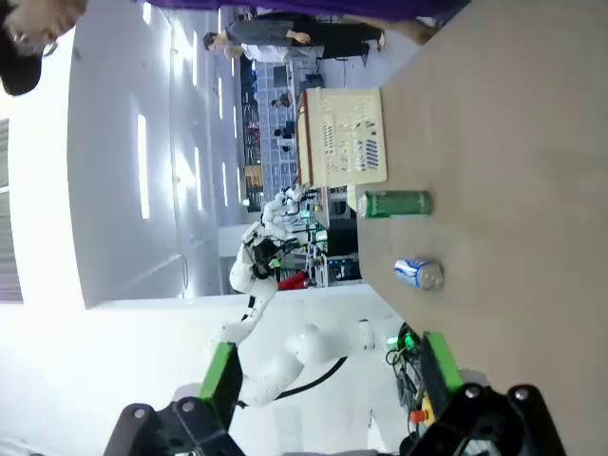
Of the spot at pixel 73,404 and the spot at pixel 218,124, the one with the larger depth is the spot at pixel 218,124.
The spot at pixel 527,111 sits 33.0 centimeters from the camera.
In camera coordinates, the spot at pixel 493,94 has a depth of 40.0 centimeters.
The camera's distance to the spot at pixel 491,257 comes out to 46.7 centimeters.
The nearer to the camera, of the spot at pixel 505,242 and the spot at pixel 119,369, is the spot at pixel 505,242.
